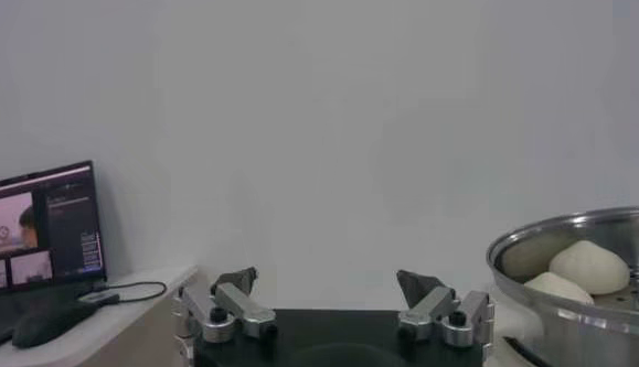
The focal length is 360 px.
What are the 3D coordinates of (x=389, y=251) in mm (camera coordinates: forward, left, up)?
(698, -133, -131)

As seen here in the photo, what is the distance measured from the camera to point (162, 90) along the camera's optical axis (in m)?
0.728

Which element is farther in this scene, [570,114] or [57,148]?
[57,148]

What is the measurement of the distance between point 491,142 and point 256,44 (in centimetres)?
47.9

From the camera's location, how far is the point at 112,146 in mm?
746

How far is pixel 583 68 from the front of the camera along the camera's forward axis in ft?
2.075

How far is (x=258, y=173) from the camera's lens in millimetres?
716

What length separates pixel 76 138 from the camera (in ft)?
2.472

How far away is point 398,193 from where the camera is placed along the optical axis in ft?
2.260

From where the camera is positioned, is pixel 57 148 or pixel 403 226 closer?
pixel 403 226

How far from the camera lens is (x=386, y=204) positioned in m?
0.693

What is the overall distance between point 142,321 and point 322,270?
0.406 m

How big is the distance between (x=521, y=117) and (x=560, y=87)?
0.080m

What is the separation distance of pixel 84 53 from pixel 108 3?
11.3 centimetres

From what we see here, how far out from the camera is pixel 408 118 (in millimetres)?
678

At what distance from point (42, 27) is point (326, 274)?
2.577 ft

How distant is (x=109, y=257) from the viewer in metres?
0.759

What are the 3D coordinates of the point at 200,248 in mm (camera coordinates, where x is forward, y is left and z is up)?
(737, 244, -133)

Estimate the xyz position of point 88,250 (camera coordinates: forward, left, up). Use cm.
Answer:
(71.4, 46.3, -13.5)

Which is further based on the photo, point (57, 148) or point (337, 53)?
point (57, 148)

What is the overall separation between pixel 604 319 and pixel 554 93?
0.510 m
